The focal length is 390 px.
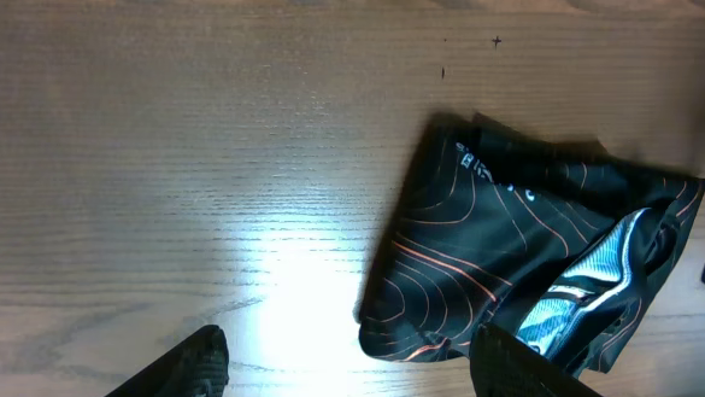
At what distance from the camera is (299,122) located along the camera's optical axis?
23.9 centimetres

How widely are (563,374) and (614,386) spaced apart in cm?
40.4

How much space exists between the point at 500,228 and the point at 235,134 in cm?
17.4

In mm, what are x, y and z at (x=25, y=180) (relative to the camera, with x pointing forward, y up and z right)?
(221, 10, -188)

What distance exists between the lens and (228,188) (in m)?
0.244

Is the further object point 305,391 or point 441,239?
point 305,391

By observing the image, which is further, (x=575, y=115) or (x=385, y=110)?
(x=575, y=115)

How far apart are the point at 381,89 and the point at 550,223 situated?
136mm

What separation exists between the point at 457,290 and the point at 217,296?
163 millimetres

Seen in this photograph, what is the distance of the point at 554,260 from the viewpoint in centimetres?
25.7

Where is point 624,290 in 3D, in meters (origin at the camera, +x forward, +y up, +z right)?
(0.266, -0.063, 0.187)

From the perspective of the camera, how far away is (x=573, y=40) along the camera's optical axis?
0.829 ft

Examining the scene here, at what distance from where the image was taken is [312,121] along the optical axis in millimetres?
240

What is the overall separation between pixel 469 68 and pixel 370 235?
126 millimetres

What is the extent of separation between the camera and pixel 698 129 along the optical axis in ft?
0.964

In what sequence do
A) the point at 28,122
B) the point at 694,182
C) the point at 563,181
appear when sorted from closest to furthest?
the point at 28,122 → the point at 563,181 → the point at 694,182

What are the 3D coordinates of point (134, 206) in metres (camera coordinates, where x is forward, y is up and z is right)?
(0.237, -0.005, -0.133)

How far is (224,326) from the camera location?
275mm

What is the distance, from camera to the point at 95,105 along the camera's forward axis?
21.5 centimetres

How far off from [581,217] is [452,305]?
10.0cm

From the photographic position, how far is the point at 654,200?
26.4 cm

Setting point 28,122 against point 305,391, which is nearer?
point 28,122

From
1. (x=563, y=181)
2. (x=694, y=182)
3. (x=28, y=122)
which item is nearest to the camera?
(x=28, y=122)
